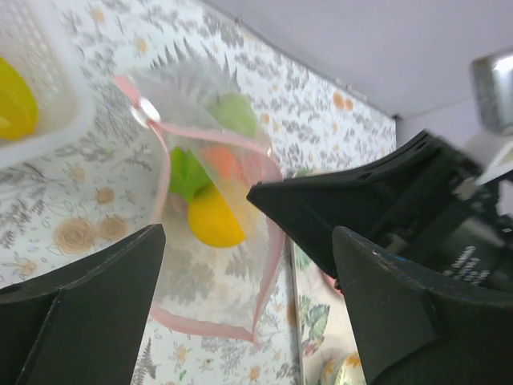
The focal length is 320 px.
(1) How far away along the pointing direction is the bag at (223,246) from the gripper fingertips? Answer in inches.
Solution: About 4.0 in, forward only.
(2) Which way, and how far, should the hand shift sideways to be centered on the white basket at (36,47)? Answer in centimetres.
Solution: That's 18.8 cm to the left.
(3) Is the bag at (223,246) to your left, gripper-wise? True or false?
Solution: True
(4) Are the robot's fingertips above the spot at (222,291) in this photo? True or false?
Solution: True.
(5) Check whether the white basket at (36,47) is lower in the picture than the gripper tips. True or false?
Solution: False.
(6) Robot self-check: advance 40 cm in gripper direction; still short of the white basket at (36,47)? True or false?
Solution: False
